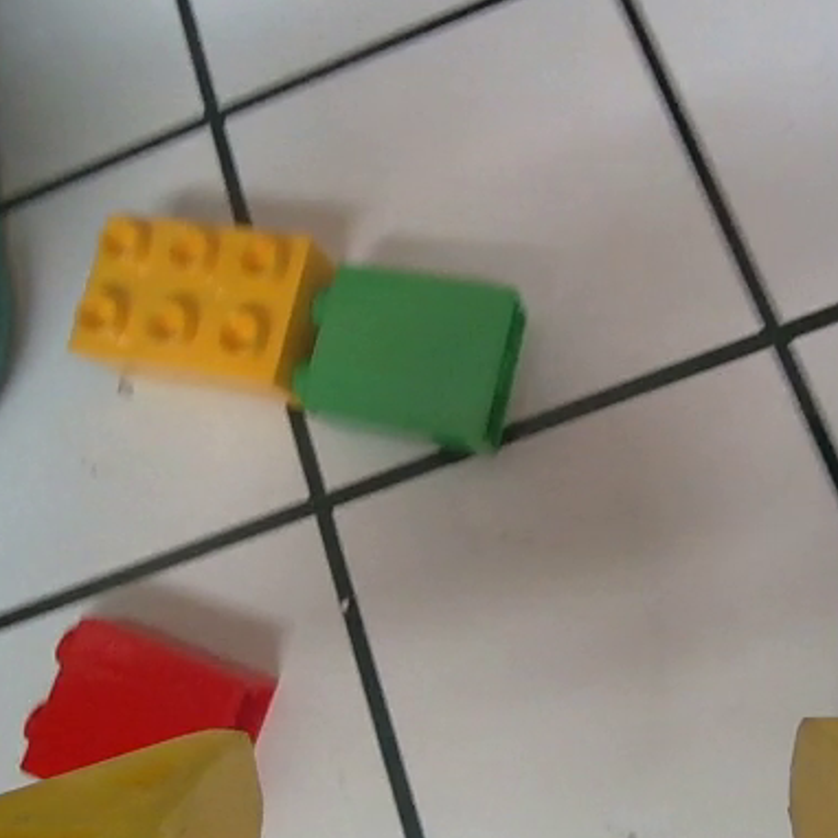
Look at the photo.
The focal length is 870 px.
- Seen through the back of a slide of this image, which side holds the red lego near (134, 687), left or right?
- Right
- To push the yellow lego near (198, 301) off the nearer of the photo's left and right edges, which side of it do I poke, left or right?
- Right
